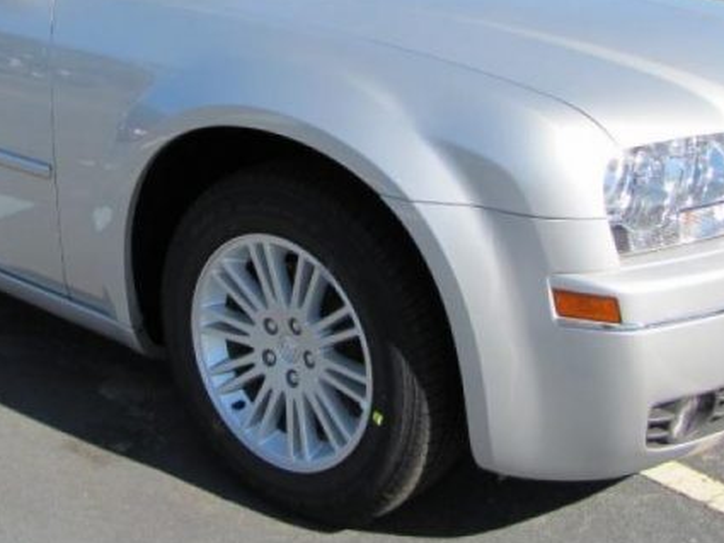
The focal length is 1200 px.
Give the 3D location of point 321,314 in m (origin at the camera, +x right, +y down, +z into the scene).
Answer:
(-0.09, 0.10, 2.73)

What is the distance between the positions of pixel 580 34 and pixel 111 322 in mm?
1389

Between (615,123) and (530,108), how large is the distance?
166mm

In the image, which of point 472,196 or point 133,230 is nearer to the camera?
point 472,196

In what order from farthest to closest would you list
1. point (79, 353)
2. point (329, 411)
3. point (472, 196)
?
1. point (79, 353)
2. point (329, 411)
3. point (472, 196)

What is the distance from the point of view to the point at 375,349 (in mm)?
2538

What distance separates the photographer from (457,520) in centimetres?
290

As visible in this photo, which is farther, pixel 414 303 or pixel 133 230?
pixel 133 230

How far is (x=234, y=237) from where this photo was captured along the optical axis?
2752 mm

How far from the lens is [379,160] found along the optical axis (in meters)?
2.39

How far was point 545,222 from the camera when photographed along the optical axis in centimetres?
226

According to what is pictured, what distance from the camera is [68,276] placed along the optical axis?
317 centimetres

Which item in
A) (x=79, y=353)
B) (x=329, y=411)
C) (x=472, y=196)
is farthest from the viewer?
(x=79, y=353)

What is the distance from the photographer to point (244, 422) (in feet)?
9.57

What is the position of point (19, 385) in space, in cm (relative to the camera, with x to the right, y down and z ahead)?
(-103, 34, 358)

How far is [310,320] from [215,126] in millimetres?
489

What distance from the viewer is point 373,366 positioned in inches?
101

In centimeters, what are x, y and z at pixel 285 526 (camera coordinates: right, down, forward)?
(-18, 59, 285)

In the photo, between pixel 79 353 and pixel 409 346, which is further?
pixel 79 353

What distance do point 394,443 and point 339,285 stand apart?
352 millimetres

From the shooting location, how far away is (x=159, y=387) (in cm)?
361

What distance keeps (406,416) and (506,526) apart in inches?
20.2

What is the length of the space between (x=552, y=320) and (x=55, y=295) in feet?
5.05
